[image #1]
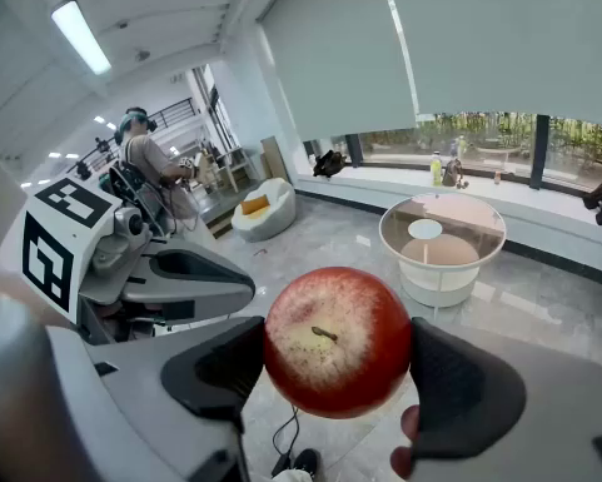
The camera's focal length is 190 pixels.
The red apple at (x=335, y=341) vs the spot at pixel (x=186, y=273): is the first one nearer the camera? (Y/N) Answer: Y
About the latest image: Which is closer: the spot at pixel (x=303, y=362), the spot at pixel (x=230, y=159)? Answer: the spot at pixel (x=303, y=362)
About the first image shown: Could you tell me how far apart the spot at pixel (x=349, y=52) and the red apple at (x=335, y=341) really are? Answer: roughly 2061 mm
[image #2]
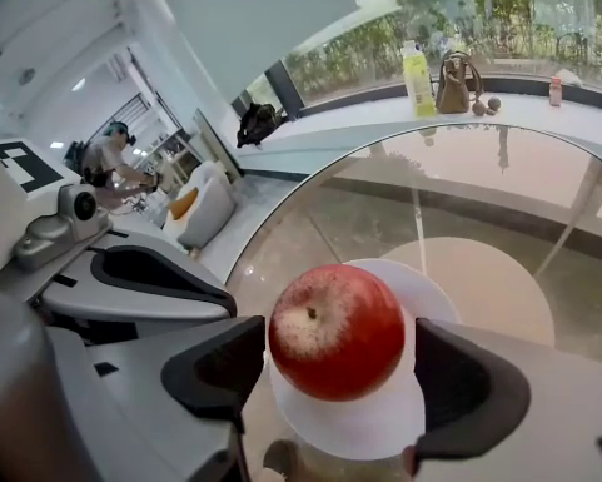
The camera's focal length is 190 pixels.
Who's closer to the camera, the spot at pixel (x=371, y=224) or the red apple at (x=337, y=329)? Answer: the red apple at (x=337, y=329)
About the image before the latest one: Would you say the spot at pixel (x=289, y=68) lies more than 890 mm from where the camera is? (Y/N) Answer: Y
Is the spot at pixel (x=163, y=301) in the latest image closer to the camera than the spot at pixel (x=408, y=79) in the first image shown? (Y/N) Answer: Y
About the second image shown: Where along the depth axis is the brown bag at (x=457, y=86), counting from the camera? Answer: roughly 298 mm
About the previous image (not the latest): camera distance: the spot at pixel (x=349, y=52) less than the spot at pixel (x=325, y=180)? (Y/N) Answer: Y
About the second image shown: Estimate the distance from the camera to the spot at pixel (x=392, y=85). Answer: roughly 648 mm
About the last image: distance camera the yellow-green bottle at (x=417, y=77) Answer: roughly 355 mm
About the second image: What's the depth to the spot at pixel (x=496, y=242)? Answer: roughly 294 mm
